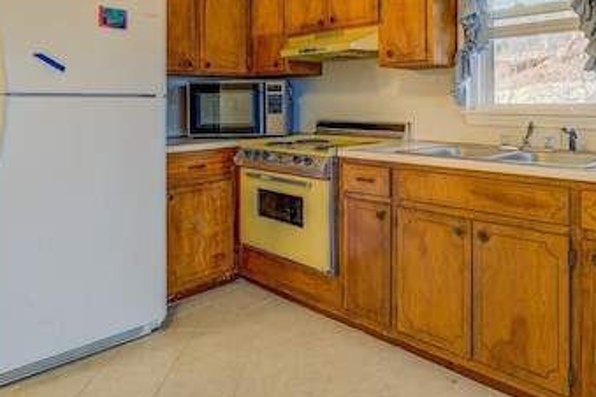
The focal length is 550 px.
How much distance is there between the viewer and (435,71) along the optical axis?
9.88 feet

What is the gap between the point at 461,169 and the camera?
2.24 metres

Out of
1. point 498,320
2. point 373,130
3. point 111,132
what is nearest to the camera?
point 498,320

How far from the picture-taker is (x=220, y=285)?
3617 mm

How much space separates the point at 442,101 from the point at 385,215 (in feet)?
2.78

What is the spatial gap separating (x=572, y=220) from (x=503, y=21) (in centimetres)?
132

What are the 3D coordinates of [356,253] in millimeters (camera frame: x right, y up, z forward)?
(306, -279, 2806)

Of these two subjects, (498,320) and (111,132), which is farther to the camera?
(111,132)

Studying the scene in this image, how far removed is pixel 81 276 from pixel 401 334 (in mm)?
1500

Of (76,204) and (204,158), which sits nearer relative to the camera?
(76,204)

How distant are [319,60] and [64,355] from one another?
222cm

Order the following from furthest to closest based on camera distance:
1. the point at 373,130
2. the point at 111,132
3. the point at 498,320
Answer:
1. the point at 373,130
2. the point at 111,132
3. the point at 498,320

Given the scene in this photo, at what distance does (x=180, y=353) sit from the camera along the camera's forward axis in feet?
8.88

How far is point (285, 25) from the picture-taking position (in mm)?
3563

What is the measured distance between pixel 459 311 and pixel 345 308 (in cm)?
74

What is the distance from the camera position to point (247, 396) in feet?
7.56

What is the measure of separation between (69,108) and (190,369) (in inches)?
50.2

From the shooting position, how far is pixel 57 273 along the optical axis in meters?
2.54

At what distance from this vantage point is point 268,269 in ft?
11.3

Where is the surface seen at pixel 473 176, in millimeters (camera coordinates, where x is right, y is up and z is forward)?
(730, 92, 2194)

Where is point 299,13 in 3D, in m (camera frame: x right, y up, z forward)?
(0.02, 1.19, 3.44)

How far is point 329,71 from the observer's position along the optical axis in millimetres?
3708

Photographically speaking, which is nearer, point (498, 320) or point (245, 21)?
point (498, 320)
